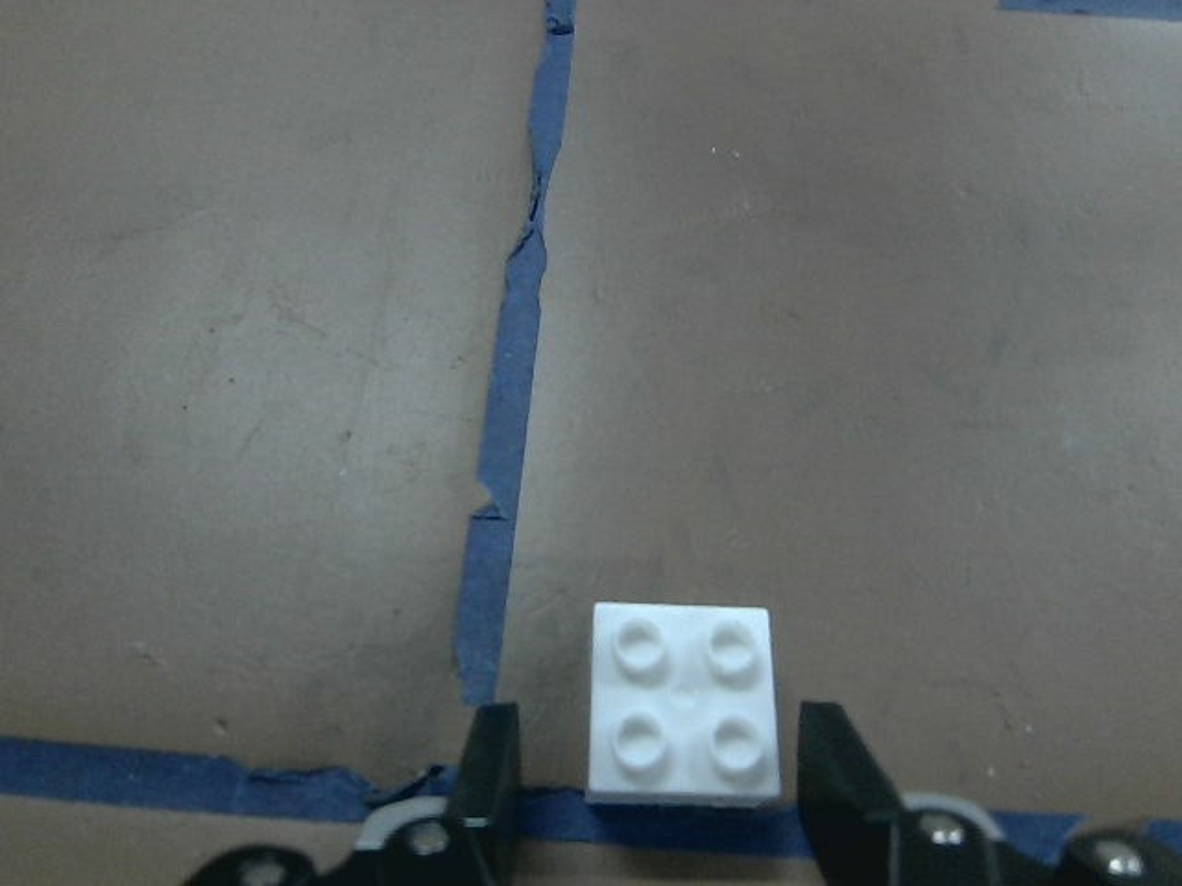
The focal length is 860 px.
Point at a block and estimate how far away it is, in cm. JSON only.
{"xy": [684, 682], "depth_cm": 14.7}
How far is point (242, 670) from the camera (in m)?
0.168
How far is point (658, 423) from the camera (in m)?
0.194
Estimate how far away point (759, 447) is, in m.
0.192
